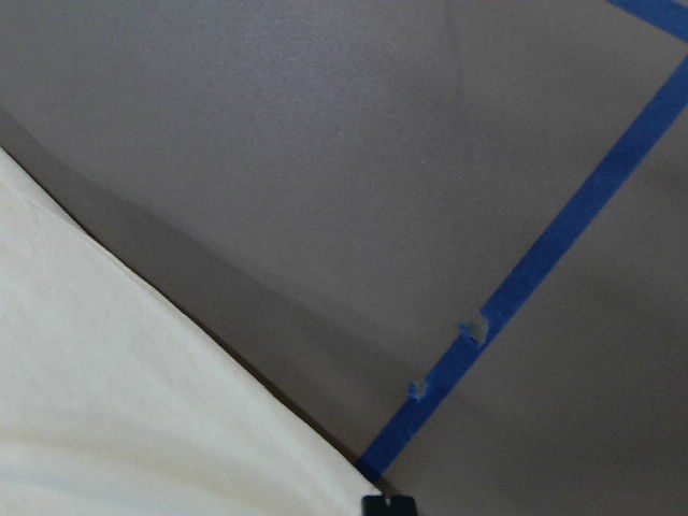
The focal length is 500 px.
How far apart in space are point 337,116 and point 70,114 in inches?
5.85

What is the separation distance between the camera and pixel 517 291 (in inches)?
7.09

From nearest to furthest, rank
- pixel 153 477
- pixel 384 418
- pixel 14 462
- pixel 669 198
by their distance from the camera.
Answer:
pixel 669 198, pixel 384 418, pixel 153 477, pixel 14 462

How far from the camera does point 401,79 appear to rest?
20.1 cm

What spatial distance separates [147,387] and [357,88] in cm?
16.1

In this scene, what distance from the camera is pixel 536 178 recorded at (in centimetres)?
18.1

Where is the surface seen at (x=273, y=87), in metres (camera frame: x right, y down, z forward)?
(-0.032, -0.075, 0.220)

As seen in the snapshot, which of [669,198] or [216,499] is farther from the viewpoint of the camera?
[216,499]

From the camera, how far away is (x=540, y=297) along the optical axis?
0.178 meters

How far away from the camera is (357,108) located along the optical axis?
206mm

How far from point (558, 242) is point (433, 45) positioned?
0.091 m

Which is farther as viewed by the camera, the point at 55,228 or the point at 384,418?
the point at 55,228

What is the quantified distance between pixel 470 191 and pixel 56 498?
9.04 inches

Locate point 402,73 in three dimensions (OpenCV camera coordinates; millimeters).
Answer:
(23, -74, 201)

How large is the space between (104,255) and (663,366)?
0.781 feet

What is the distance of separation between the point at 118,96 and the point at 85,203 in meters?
0.056

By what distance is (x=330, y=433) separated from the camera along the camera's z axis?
0.199m

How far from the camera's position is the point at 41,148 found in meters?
0.263

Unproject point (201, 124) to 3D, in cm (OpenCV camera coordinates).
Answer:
(-6.7, -6.1, 23.1)

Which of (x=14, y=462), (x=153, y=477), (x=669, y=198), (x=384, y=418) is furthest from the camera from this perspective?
(x=14, y=462)

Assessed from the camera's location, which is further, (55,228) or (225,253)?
(55,228)

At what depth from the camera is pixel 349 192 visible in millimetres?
204

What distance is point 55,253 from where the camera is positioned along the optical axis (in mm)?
250
